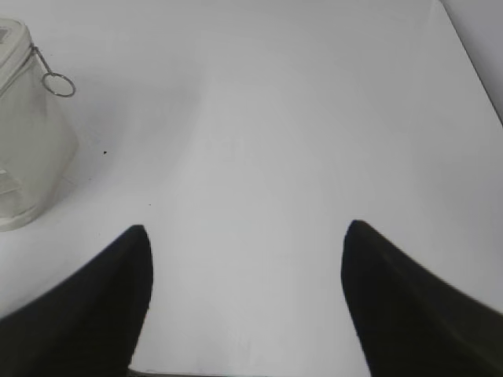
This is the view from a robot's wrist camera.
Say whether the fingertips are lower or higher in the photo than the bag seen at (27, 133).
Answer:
In the photo, the fingertips appear lower than the bag seen at (27, 133).
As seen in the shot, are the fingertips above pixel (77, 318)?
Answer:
Yes.
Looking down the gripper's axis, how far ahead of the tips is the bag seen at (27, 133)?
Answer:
The bag seen at (27, 133) is 0.216 m ahead.
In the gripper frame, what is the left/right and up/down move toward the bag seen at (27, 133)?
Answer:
Shift 0.182 m to the left and 0.031 m down.
